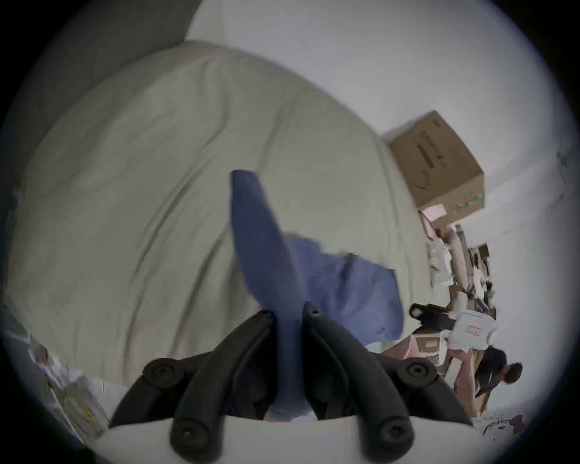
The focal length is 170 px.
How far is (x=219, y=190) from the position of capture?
23.9 cm

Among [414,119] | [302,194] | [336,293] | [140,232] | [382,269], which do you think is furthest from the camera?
[414,119]

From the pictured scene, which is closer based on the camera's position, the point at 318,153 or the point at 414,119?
the point at 318,153

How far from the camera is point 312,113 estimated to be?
0.513m

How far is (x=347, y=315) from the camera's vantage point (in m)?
0.268

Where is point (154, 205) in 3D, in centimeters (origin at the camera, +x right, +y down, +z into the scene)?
(-18.0, -3.7, 18.0)

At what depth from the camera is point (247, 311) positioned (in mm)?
202

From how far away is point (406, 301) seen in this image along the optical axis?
0.424m

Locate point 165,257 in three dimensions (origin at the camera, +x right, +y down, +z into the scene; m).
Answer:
(-0.150, 0.029, 0.171)

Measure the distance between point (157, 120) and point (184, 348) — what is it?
367 millimetres

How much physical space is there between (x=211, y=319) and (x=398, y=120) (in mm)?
1412

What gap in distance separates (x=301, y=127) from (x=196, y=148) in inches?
12.09

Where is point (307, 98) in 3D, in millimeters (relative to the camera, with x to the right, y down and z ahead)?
(68, -547, 557)

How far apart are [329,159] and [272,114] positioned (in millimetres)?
198

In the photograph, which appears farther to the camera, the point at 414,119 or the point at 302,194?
the point at 414,119

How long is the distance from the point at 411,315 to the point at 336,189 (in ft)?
1.160

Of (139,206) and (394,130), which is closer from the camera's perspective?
(139,206)

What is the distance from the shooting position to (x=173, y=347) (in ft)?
0.451

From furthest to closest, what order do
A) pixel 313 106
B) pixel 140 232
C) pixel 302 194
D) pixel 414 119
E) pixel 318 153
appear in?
1. pixel 414 119
2. pixel 313 106
3. pixel 318 153
4. pixel 302 194
5. pixel 140 232

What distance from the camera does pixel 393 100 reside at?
0.742 m

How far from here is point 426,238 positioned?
785 mm

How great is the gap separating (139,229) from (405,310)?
63.1cm

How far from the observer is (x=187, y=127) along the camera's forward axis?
9.43 inches
